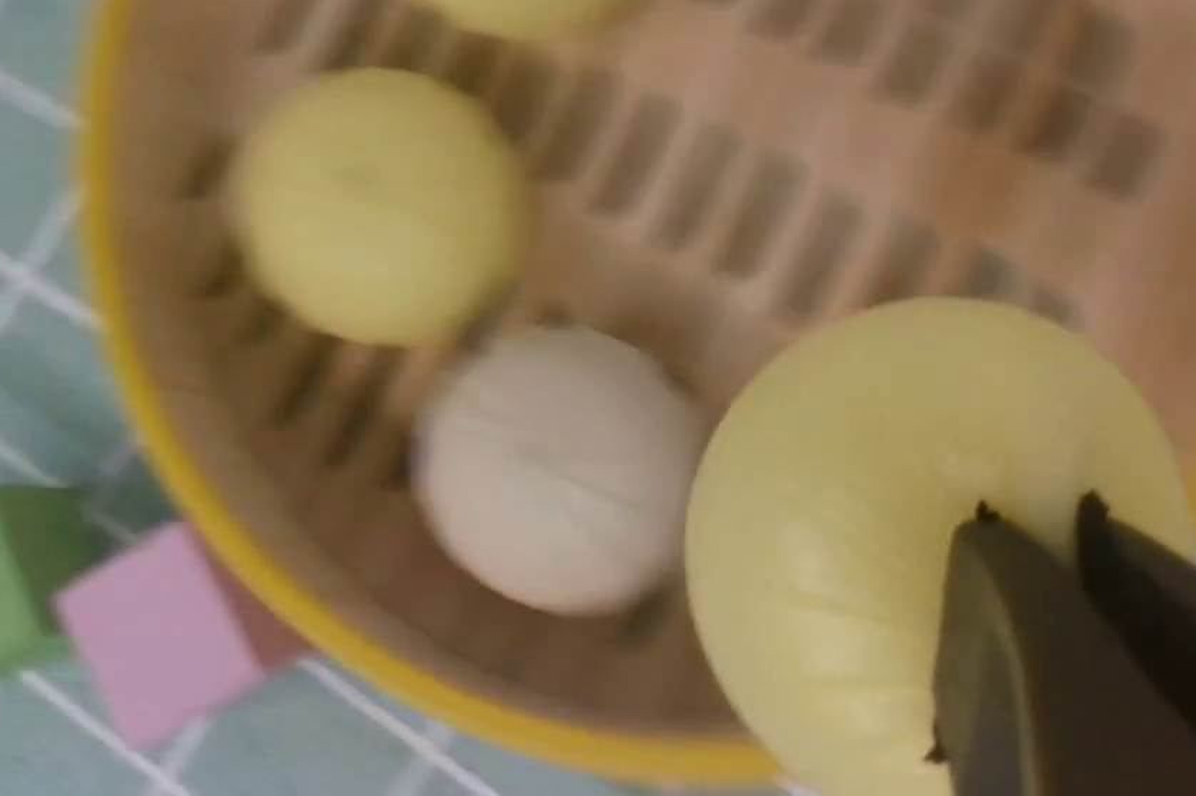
Suppose two copies of the basket at pixel [949, 87] slid sideways at the same speed in opposite directions. Which way, left or right, is the one that exits the photo first going? -> Right
Where would the yellow bun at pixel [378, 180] land, top or bottom, once the image is given a quarter-turn counterclockwise? -> Bottom
